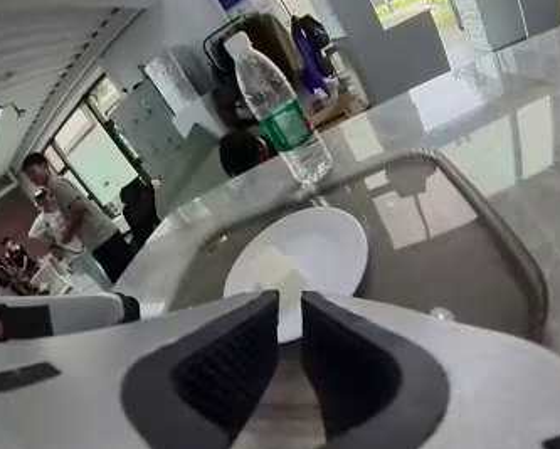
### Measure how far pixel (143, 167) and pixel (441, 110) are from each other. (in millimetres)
4556 millimetres

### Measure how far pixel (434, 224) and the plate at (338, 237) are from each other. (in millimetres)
91 millimetres

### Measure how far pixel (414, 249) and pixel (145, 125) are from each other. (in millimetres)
3429 millimetres

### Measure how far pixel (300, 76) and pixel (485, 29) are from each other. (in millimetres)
2004 millimetres

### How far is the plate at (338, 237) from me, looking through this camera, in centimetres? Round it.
25 centimetres

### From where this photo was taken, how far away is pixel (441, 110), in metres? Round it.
0.31 metres

